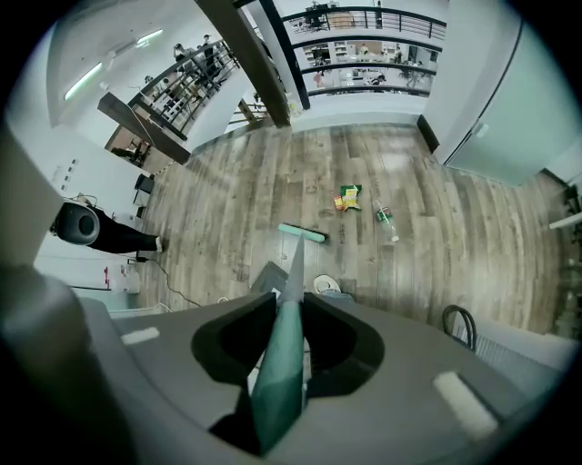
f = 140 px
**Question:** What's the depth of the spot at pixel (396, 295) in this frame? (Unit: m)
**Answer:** About 0.554 m from the camera.

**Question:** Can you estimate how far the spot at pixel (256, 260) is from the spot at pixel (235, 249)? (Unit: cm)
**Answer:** 18.5 cm or so.

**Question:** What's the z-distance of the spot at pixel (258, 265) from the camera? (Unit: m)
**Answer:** 0.819 m, roughly.

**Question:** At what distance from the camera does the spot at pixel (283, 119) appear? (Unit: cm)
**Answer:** 96.7 cm.

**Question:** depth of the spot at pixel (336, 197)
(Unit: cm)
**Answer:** The camera is 76.7 cm from the spot at pixel (336, 197).

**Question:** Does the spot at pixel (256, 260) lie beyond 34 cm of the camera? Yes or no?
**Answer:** yes

